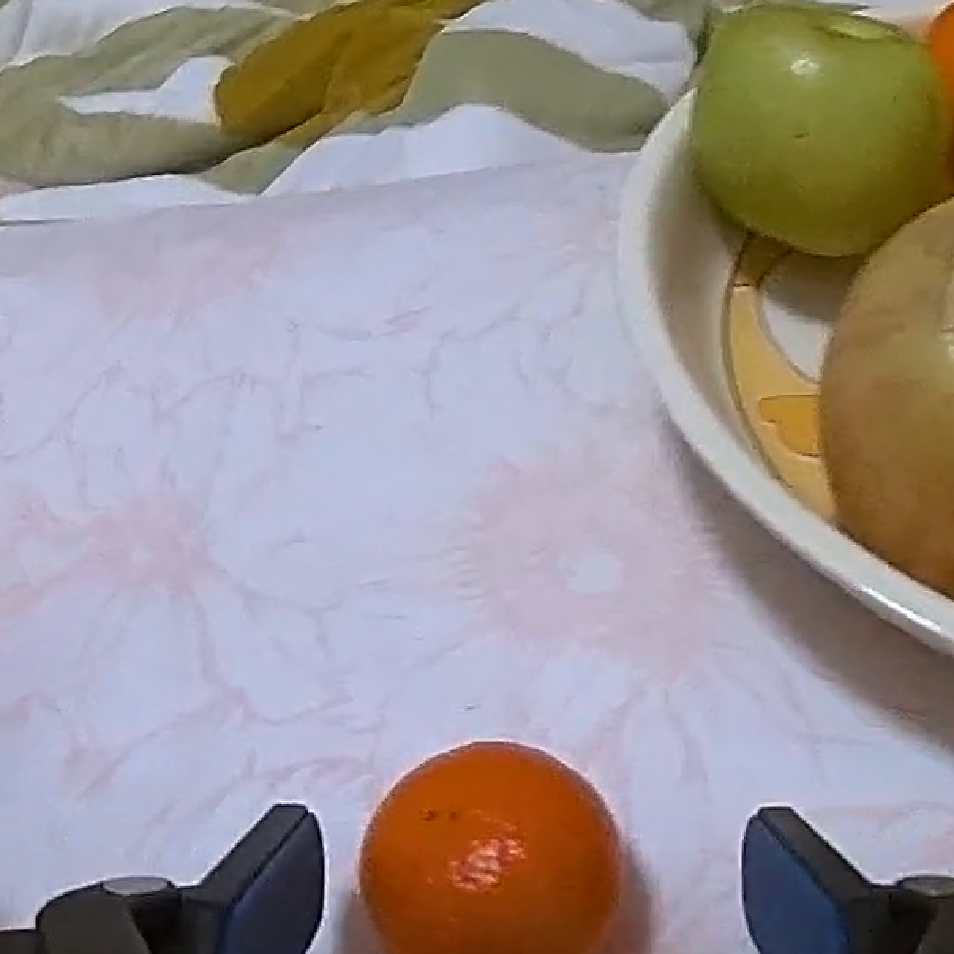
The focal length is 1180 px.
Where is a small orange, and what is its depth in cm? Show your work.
Location: (495, 852)
Edges: (377, 927), (611, 821)
Apparent size = √((611 - 377)² + (927 - 821)²) = 257 px
Actual size ≈ 3.5 cm
Distance = focal length × actual size / apparent size = 1180 × 3.5 / 257 = 16.1 cm
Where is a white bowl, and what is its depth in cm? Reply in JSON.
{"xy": [679, 253], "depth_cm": 22.5}
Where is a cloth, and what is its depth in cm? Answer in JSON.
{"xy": [337, 496], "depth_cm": 22.7}
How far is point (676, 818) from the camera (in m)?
0.180
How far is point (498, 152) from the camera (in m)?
0.529
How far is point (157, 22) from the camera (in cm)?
70.8
